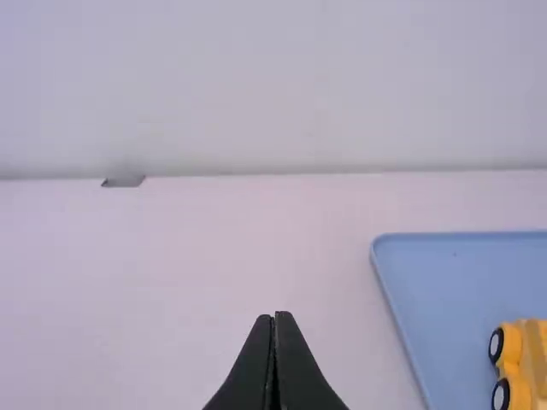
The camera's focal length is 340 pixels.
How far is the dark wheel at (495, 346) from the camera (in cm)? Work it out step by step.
True size ~ 3.0 cm
Opposite edges: (493, 364), (498, 327)
Size in the image = sqrt((498 - 493)**2 + (364 - 327)**2) = 37 px
Depth = focal length * true size / size in the image = 340 * 3.0 / 37 = 27.6 cm
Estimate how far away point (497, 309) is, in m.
0.33
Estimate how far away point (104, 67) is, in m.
0.50
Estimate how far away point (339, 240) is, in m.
0.42
